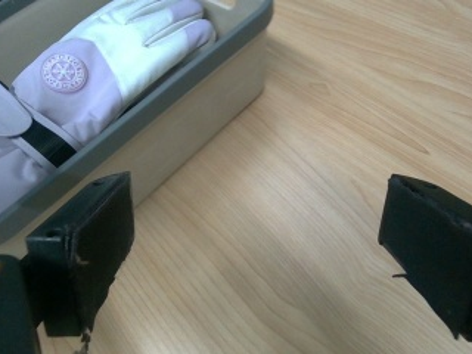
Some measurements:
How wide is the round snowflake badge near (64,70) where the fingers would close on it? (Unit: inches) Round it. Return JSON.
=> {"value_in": 1}
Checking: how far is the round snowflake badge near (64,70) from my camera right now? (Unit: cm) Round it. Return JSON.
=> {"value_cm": 23}
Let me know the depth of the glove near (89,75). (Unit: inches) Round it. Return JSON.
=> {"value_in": 9}
